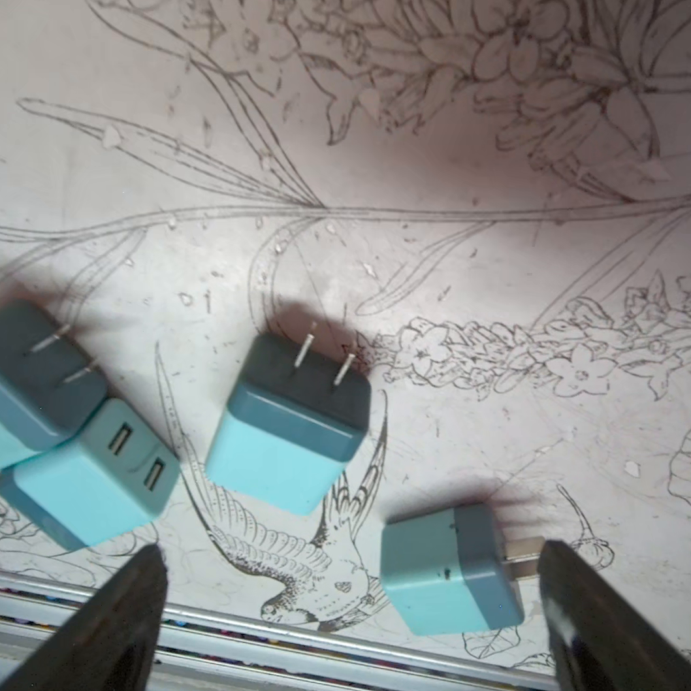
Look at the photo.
1. From the camera, how far is the teal plug at (290, 432)?
Somewhere near 0.126 metres.
2. Sideways, where's the teal plug at (290, 432) compared to the fingertips?
Estimate: 0.019 metres left.
